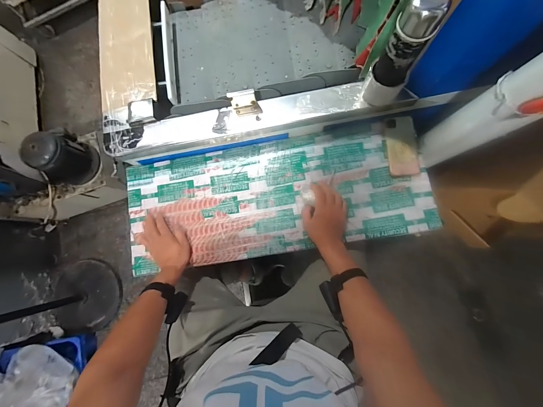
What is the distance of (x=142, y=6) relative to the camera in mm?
694

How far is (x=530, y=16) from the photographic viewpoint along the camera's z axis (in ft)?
1.225

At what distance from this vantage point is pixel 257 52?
693 millimetres

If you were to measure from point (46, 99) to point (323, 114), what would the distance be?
2063 millimetres

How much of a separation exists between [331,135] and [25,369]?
171.5 centimetres

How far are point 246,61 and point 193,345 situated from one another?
779 millimetres

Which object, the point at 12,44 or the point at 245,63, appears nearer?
the point at 245,63

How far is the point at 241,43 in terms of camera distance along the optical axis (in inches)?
27.77

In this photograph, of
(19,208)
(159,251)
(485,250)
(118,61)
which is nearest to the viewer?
(159,251)

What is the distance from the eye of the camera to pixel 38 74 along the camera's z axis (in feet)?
5.215

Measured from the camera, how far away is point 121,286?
1.378 meters

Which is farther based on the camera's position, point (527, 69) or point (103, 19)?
point (103, 19)

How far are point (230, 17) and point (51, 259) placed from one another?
5.469ft

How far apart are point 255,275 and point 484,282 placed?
114.8 cm

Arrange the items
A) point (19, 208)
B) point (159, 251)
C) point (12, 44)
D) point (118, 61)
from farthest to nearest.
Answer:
point (12, 44)
point (19, 208)
point (118, 61)
point (159, 251)

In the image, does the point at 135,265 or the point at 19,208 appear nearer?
the point at 135,265

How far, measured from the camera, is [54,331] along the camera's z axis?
1.360 metres

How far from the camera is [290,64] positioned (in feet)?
2.193

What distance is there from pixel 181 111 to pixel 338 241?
1.800 feet

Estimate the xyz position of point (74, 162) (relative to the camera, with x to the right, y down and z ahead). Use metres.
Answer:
(-0.972, -0.202, 1.157)

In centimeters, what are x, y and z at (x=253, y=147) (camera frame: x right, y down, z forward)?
(-5.3, -16.1, 67.9)

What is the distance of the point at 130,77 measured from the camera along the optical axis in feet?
2.275

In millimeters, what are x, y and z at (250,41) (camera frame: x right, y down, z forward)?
(-62, -482, 700)
